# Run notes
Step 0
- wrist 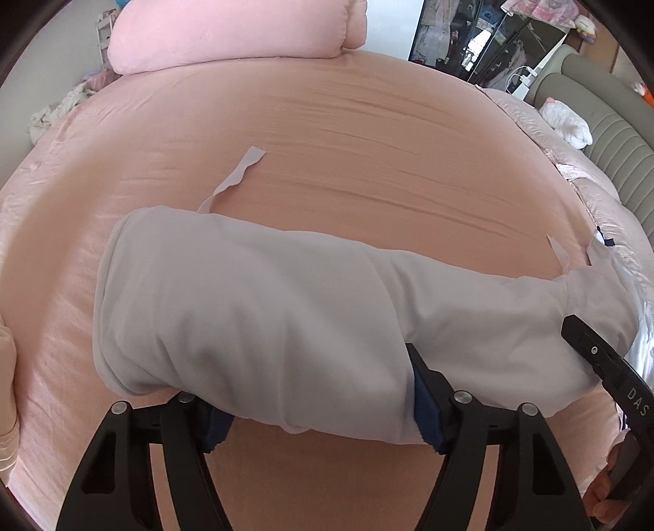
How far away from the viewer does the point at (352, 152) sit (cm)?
23.2
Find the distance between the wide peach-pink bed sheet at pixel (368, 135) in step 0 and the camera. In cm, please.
25.8
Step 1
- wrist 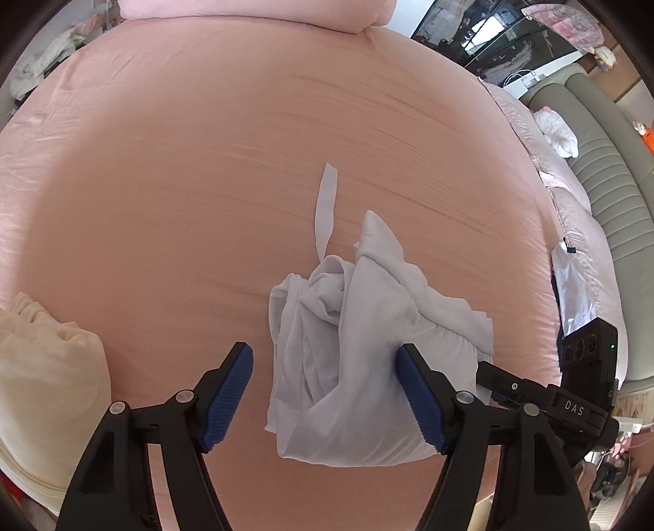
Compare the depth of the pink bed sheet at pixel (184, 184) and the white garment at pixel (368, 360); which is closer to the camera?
white garment
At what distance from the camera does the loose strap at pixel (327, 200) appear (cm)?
21.7
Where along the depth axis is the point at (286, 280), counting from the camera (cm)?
17.4
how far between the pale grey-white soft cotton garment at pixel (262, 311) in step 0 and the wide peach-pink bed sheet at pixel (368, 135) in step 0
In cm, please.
25.9
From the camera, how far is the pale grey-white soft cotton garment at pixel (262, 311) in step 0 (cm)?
8.9
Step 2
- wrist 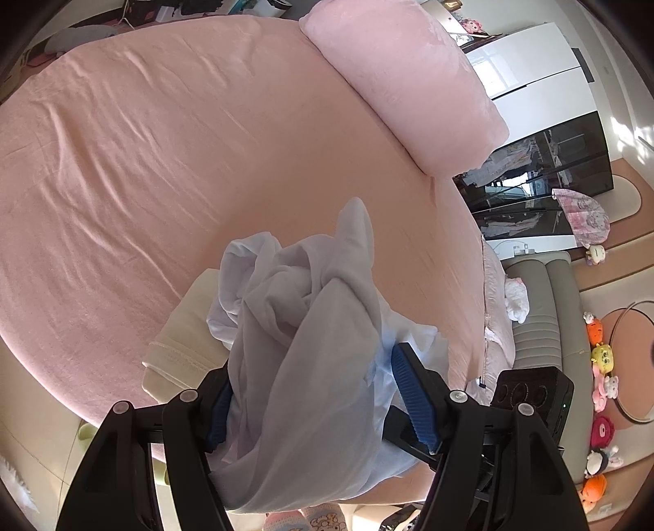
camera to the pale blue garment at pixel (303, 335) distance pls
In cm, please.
9.4
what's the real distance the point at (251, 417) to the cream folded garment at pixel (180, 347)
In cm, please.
8.4
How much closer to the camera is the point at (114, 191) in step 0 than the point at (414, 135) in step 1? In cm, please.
12.1
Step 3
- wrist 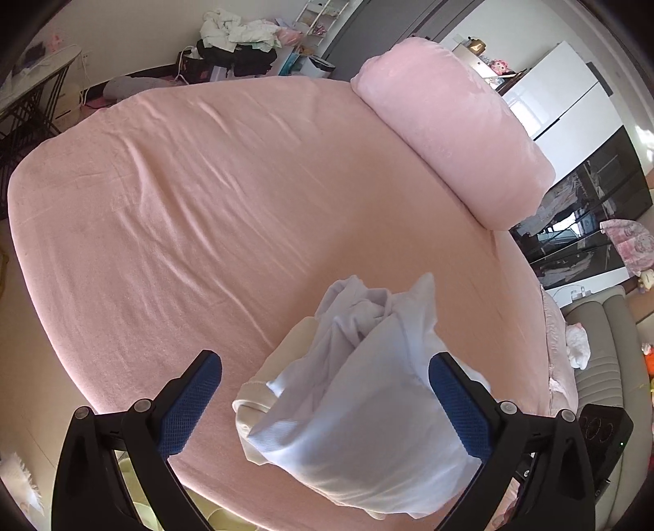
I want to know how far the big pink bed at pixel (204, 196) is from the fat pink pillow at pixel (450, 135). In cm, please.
71.1
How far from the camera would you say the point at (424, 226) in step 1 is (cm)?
24.5
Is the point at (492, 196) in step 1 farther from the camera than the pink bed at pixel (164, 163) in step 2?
Yep.
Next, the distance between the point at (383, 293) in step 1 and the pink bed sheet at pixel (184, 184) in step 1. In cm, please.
18.2
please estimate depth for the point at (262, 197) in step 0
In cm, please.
18.7
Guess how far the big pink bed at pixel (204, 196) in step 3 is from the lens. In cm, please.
25.8
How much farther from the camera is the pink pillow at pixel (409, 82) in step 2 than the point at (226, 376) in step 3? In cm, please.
33.1
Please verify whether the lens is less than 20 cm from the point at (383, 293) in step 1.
Yep.
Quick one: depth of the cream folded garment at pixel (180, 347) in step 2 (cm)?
14.1
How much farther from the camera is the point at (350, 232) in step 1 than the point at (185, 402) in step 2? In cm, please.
14.5
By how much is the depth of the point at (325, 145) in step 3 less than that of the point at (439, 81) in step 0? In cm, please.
10.1
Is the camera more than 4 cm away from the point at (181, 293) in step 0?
Yep.
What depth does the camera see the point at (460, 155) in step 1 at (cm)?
32.7
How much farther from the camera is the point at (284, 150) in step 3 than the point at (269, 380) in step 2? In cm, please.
27.5
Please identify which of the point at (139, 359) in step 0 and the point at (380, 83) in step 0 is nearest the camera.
point at (139, 359) in step 0
